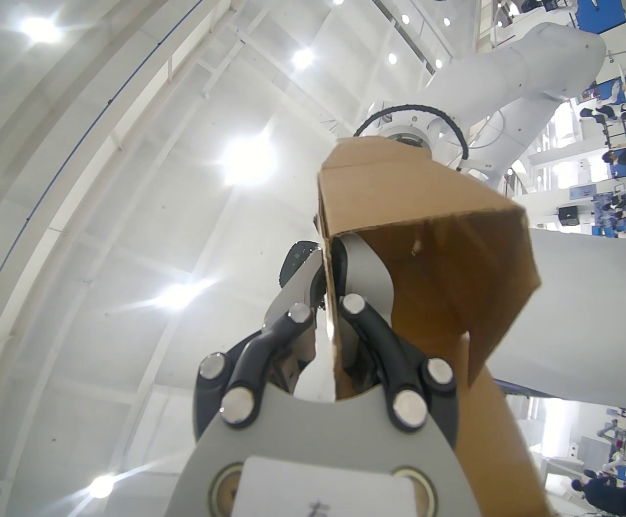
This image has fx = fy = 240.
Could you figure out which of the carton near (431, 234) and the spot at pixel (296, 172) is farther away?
The spot at pixel (296, 172).
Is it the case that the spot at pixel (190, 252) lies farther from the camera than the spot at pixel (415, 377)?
Yes.
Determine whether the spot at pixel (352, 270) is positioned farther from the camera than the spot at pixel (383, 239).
No.
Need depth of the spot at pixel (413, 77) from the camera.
496.6 cm.
